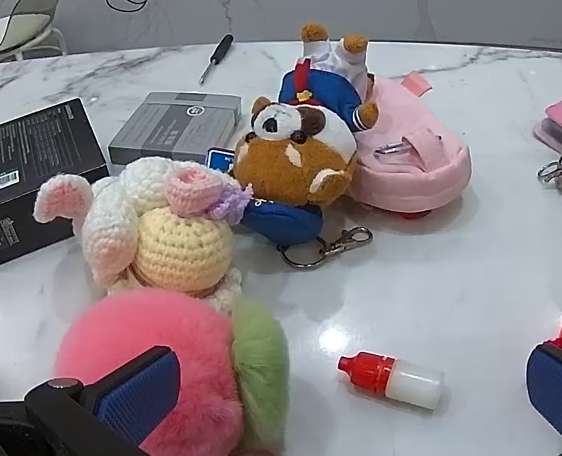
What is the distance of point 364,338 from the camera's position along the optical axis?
0.276m

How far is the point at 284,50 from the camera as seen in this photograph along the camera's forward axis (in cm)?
54.1

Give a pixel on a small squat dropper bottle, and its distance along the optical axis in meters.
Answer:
[390,379], 0.237 meters

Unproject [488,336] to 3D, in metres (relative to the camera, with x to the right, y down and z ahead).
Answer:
(0.108, 0.058, 0.270)

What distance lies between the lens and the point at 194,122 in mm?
408

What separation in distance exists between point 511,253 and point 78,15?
1520 millimetres

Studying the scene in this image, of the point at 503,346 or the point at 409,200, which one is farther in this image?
the point at 409,200

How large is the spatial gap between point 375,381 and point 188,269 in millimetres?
98

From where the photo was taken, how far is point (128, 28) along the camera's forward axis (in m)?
1.508

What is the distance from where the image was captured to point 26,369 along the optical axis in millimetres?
266

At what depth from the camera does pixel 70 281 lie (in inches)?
12.35

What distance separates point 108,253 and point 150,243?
0.020 meters

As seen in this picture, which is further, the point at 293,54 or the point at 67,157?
the point at 293,54

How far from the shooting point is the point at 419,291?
29.7 centimetres

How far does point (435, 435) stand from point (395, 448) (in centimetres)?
2.0

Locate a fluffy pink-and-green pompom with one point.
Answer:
[208,380]

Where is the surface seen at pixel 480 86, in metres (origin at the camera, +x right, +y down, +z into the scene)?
(0.185, -0.134, 0.480)

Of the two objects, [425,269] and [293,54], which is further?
[293,54]

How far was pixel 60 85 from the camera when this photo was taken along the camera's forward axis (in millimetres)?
512
